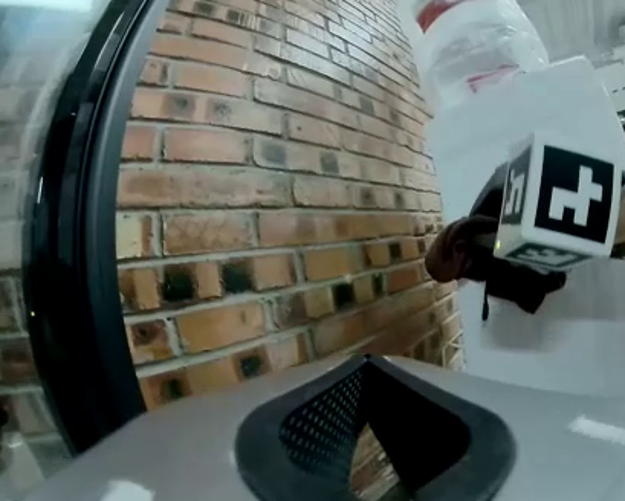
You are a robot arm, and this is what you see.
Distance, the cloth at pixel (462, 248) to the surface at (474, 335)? 153 mm
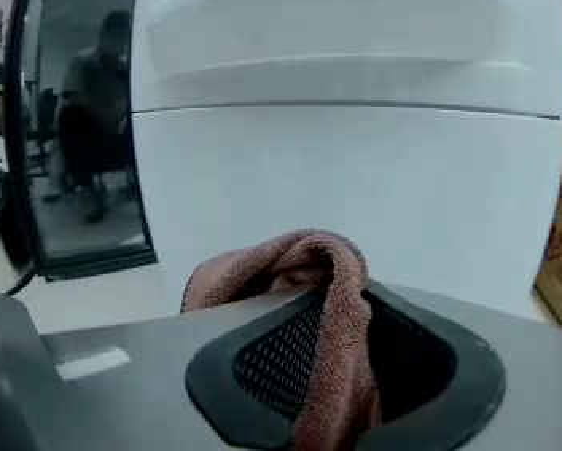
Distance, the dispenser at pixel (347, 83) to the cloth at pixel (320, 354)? 115 mm
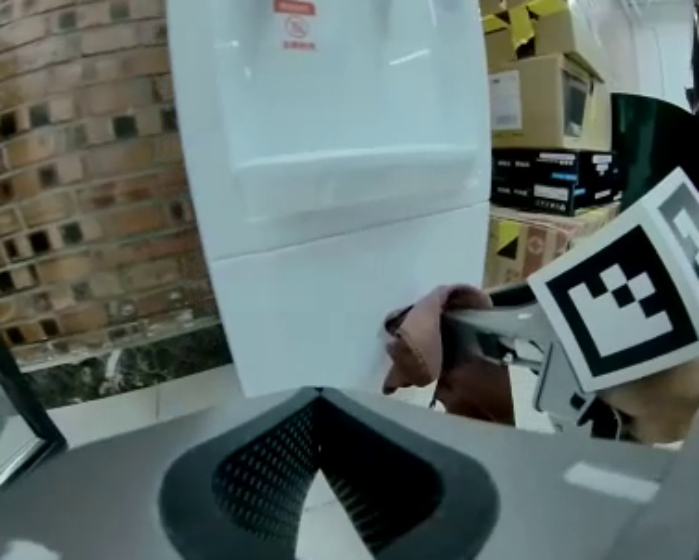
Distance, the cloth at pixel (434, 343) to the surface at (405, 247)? 84 mm
